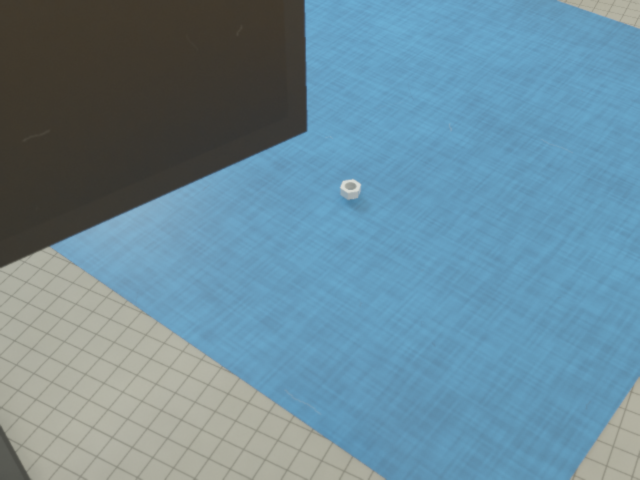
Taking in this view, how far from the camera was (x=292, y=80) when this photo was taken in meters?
0.31

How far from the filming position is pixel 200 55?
280 mm

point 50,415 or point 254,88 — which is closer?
point 254,88

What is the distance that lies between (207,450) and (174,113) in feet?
0.46

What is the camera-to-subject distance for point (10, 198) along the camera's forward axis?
26.7 centimetres

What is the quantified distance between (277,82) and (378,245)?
14.3 centimetres

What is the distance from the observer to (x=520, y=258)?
16.63 inches

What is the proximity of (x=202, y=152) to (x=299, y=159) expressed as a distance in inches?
6.97

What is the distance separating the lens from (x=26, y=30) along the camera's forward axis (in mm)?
239

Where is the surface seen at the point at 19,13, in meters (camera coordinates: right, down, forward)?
(-0.082, -0.061, 0.235)

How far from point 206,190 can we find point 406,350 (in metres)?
0.15

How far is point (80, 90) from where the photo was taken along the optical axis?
0.26 m

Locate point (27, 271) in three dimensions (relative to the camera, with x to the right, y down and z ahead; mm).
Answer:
(-142, 15, 419)

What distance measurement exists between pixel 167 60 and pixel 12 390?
6.87 inches

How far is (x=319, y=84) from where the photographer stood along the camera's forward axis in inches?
20.92

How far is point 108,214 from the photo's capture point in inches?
11.64

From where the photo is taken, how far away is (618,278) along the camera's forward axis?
16.24 inches

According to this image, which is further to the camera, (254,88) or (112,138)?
(254,88)

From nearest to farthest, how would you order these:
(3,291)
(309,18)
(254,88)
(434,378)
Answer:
1. (254,88)
2. (434,378)
3. (3,291)
4. (309,18)

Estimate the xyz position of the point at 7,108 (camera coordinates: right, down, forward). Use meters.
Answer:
(-0.090, -0.038, 0.249)

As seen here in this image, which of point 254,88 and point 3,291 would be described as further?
point 3,291

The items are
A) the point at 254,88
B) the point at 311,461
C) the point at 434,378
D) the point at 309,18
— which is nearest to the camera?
the point at 254,88

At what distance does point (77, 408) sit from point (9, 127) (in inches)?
5.92
